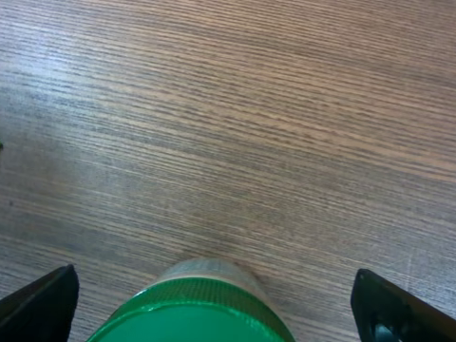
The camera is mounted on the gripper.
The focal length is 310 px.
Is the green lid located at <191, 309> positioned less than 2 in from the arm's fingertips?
yes

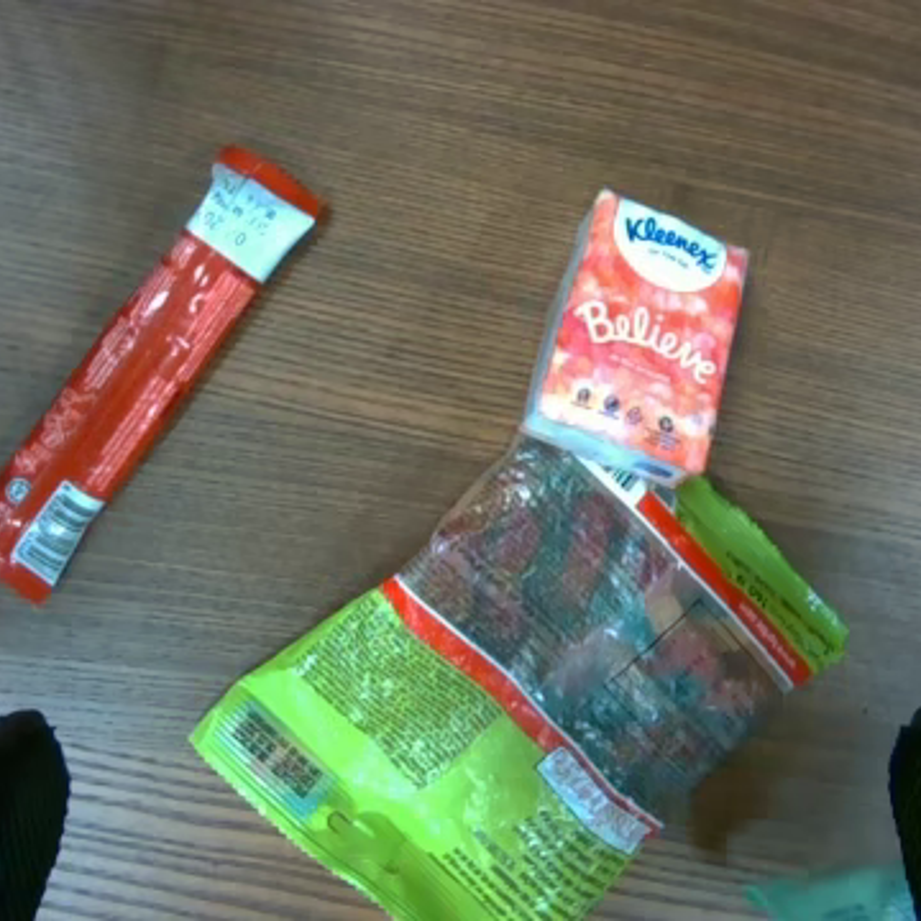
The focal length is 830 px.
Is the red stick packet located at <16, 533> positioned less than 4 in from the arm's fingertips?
no

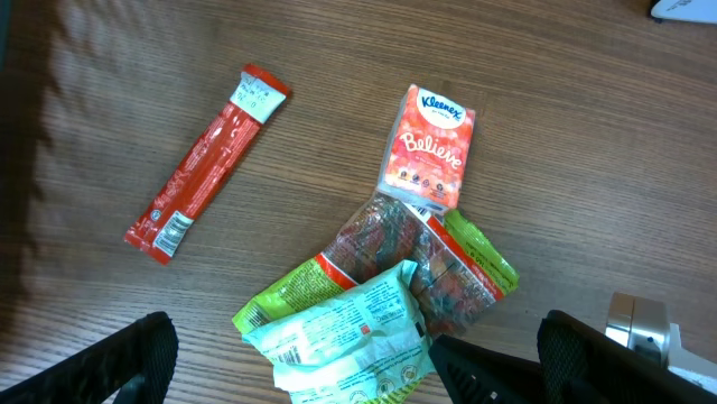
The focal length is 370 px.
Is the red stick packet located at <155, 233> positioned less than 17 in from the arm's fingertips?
yes

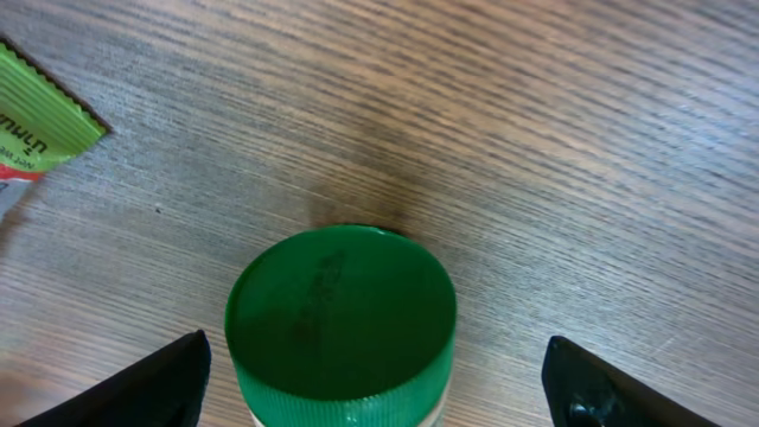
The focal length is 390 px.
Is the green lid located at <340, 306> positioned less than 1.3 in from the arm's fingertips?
yes

